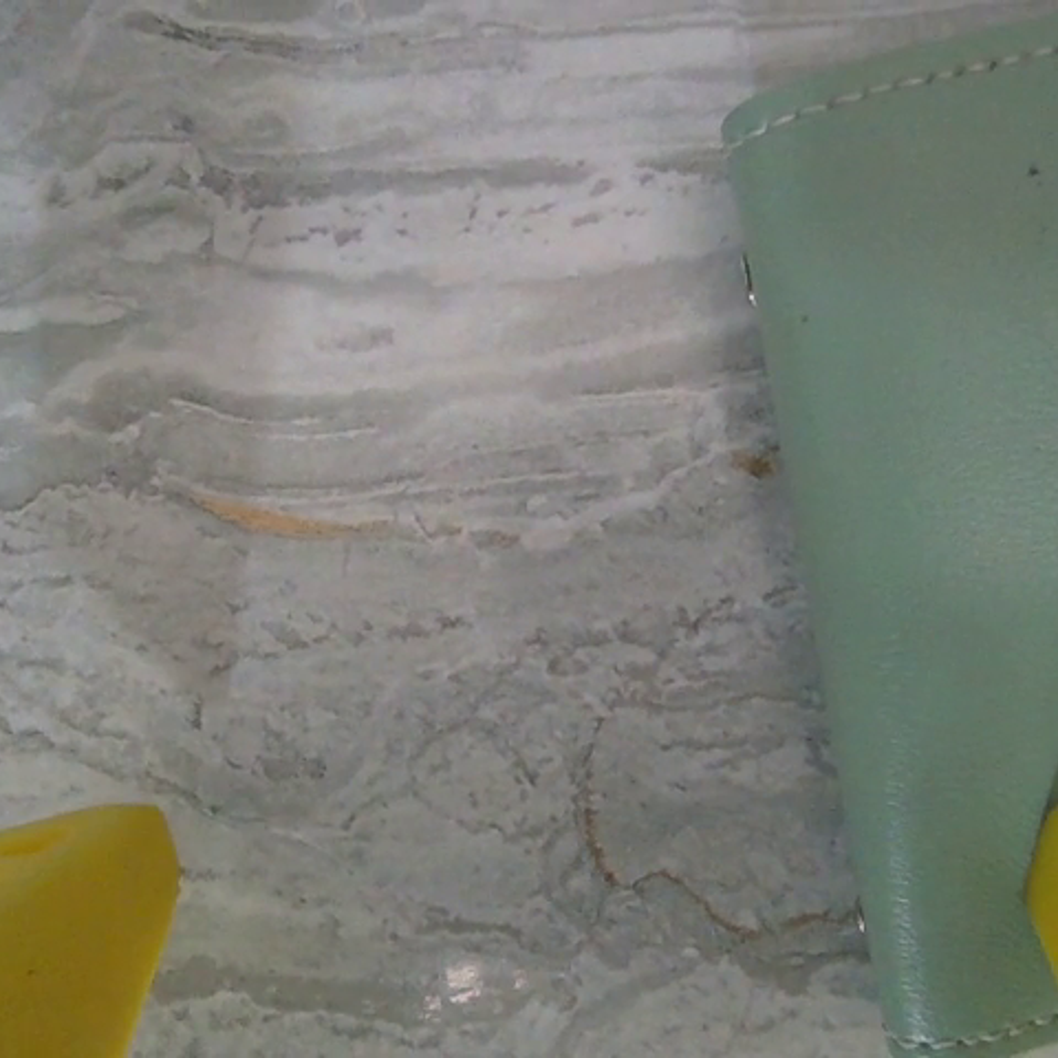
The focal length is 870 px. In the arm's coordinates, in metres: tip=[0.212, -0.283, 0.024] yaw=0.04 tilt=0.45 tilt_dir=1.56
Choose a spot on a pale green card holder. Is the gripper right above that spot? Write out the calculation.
Pale green card holder: at (1015, 230)
Spot straight below the gripper: (602, 825)
Gap right in the image ≈ 0.039 m
Gap up in the image ≈ 0.064 m
Image right, in the arm's axes = (cos(yaw), sin(yaw)) = (cos(0.04), sin(0.04)) = (0.999, 0.040)
Image up, in the arm's axes = (-sin(yaw), cos(yaw)) = (-0.040, 0.999)
Move = gap right × image right + gap up × image up = 0.039 × (0.999, 0.040) + 0.064 × (-0.040, 0.999) = (0.036, 0.065) m
Goal = tip + move = (0.212, -0.283) + (0.036, 0.065) = (0.248, -0.218) m
Length of the move = √(0.036² + 0.065²) = 0.074 m
Lined up (within 0.02 m)? 0.074 ≥ 0.02, so no
